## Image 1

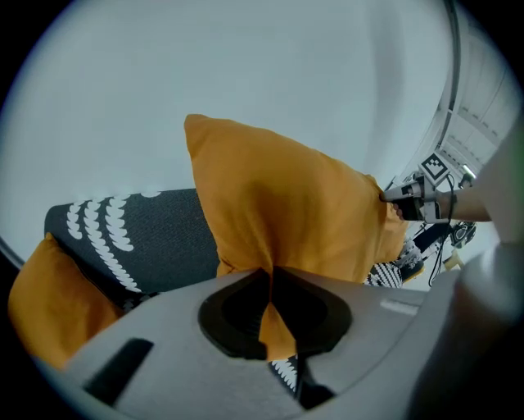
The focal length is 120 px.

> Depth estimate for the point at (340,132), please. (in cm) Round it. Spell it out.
twenty-nine centimetres
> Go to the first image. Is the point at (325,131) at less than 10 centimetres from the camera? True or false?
false
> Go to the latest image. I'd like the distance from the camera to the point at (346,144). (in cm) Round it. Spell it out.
thirty-three centimetres
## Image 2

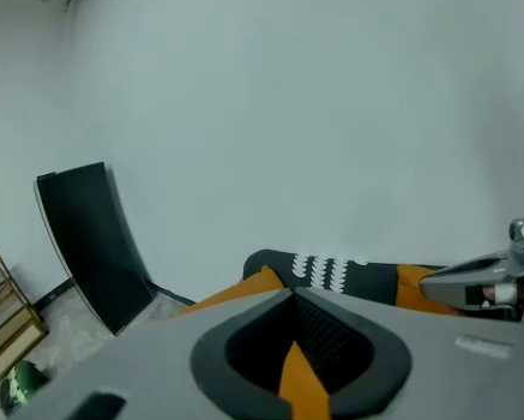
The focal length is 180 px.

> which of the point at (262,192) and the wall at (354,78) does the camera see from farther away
the point at (262,192)
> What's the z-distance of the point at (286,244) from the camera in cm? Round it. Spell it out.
sixty-four centimetres
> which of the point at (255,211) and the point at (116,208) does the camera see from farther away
the point at (116,208)
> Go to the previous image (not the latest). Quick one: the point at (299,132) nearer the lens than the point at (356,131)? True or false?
true
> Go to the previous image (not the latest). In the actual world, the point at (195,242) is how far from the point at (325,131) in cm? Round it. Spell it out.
forty centimetres
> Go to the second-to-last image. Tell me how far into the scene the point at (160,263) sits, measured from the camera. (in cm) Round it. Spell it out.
twenty centimetres
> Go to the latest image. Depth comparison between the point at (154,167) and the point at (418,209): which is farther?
the point at (154,167)
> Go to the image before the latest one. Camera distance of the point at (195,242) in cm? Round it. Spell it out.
twenty-two centimetres
